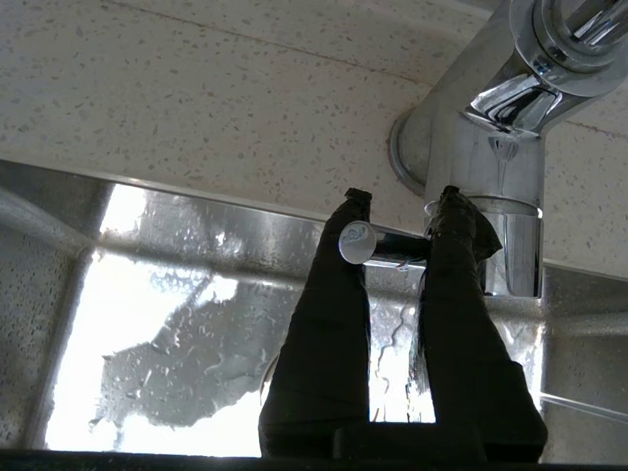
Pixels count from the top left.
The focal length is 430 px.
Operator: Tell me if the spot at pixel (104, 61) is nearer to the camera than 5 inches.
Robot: no
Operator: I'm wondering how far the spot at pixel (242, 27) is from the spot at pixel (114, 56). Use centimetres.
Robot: ~6 centimetres
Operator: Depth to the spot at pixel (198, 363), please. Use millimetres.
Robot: ~378 millimetres
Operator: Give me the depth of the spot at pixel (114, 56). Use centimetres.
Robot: ~20 centimetres
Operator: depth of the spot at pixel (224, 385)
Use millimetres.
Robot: ~379 millimetres
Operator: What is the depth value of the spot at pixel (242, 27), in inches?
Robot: ~8 inches
